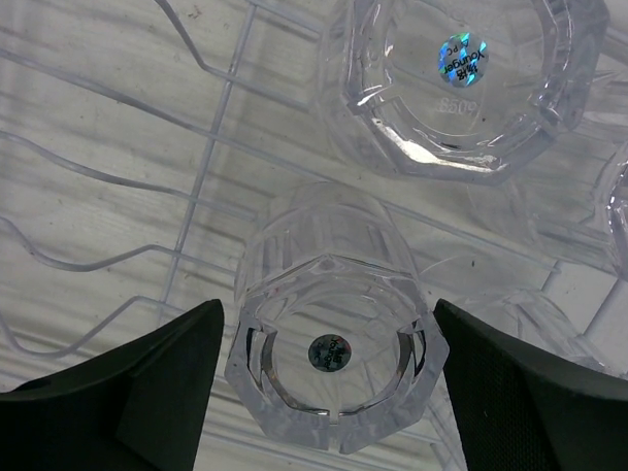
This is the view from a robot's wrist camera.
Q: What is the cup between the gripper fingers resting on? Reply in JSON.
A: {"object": "clear cup", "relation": "on", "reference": "wire rack"}
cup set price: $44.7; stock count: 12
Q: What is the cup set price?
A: $44.7
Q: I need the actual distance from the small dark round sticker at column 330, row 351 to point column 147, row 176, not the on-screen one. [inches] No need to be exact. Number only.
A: 6
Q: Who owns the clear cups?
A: The photo can't show who owns the cups.
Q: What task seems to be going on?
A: Handling clear cups on a wire rack
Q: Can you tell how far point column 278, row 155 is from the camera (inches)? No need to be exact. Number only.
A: 8
